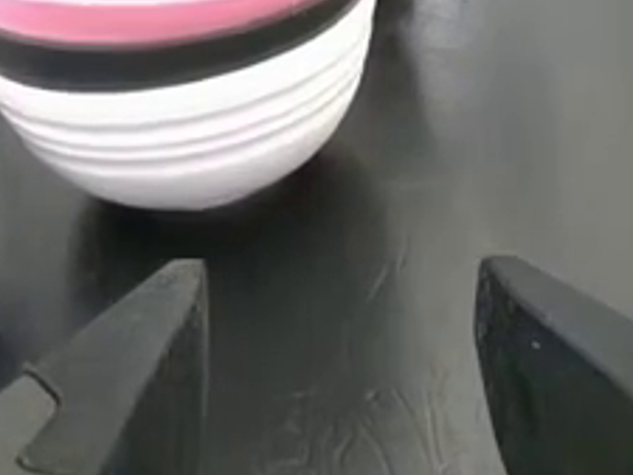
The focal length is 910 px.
the surface at (330, 394) range from camera (inches): 11
the surface at (561, 189) vs the surface at (43, 12) nearer: surface at (43, 12)
the surface at (60, 23)/the surface at (147, 347) closer to camera: surface at (147, 347)
the surface at (313, 268) distance to camera (inches): 12
